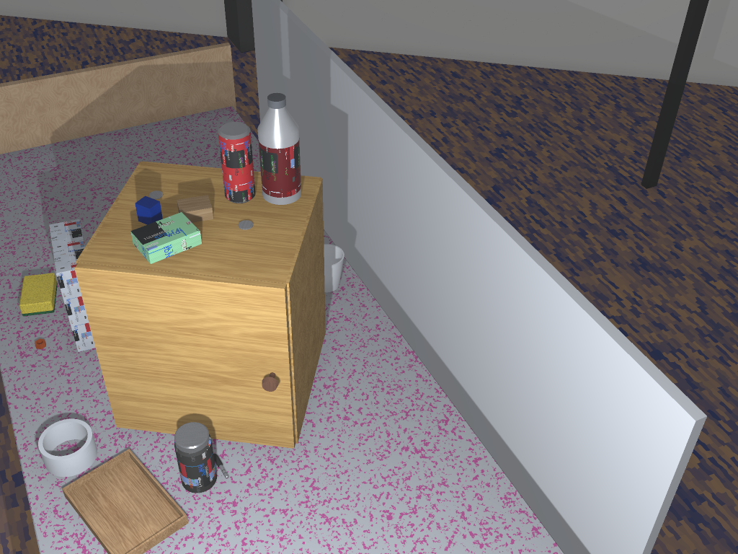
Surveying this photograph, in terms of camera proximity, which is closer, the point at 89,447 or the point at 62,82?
the point at 89,447

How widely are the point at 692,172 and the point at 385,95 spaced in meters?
1.43

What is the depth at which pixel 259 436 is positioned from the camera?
5.003ft

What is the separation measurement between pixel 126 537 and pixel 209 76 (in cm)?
144.0

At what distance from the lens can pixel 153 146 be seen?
2330mm

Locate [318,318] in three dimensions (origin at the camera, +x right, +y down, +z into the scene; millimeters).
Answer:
(-99, 81, 1646)

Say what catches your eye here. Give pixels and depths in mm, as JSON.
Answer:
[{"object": "can", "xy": [236, 161], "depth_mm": 1404}, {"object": "bottle", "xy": [279, 153], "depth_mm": 1396}]

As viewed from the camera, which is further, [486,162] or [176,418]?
[486,162]

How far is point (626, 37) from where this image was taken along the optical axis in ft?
13.51

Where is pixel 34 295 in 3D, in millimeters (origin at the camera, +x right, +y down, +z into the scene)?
(-709, 39, 1799)

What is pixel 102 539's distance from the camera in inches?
53.62

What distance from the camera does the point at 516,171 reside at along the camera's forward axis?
3547 mm

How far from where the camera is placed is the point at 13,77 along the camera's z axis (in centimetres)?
410.8

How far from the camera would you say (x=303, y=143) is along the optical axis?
2296 mm

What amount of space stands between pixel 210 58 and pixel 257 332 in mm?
1279

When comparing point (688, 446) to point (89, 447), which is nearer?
point (688, 446)

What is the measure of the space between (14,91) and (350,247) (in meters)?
0.96

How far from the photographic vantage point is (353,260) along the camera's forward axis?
2.18 meters
